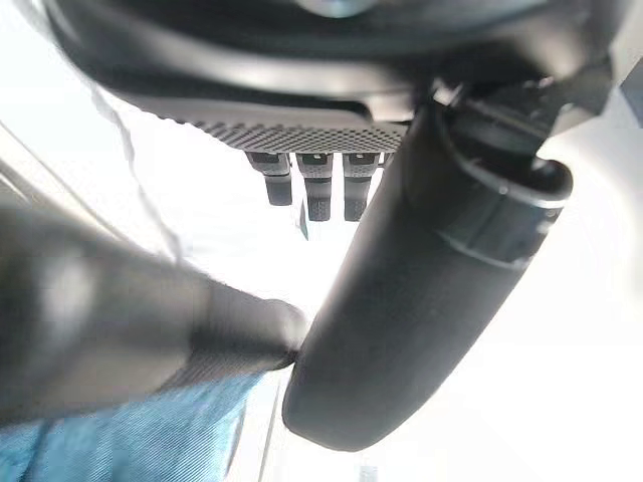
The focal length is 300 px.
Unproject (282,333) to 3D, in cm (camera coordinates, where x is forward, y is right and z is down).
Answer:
(10.3, -1.8, 2.8)

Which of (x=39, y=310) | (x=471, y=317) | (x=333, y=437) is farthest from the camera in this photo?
(x=333, y=437)

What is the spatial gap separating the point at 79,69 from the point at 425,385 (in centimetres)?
9.7

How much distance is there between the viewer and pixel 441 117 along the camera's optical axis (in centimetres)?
6.0

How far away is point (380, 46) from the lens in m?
0.046

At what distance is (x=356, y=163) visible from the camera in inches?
5.52

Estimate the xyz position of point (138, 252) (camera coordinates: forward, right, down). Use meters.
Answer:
(0.067, -0.044, 0.000)

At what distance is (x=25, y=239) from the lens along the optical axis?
46 millimetres

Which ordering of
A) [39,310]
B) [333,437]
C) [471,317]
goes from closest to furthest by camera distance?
[39,310]
[471,317]
[333,437]

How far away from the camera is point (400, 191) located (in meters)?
0.063

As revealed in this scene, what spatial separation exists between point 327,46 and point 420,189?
0.030 metres

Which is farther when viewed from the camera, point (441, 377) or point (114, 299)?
point (441, 377)

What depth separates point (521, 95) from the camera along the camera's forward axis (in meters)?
0.057

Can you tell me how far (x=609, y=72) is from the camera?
5.2 centimetres

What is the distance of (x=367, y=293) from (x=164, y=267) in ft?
0.158

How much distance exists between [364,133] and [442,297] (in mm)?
48

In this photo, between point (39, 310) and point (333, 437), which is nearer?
point (39, 310)

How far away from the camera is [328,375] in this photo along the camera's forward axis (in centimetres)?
8.7

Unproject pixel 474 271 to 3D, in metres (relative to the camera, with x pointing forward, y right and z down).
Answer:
(0.060, 0.027, 0.004)

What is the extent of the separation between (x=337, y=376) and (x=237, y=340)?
3.0 centimetres

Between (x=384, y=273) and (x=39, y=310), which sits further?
(x=384, y=273)

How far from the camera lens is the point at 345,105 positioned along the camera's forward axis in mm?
64

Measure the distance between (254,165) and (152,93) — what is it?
0.073 metres
